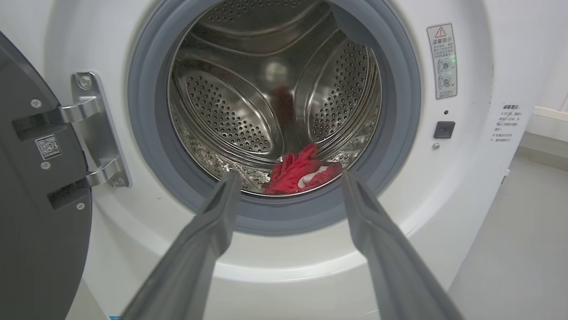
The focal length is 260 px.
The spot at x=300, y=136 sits 29.5 in from the camera.
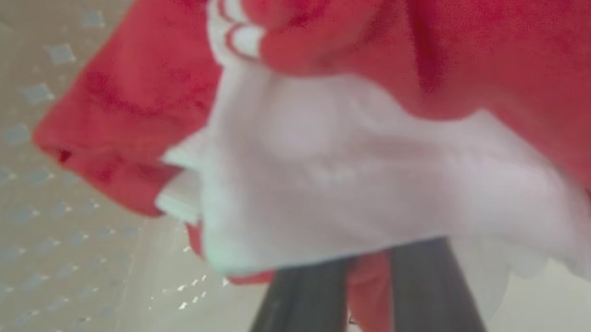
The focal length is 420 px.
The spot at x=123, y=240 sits 8.6 in from the camera.
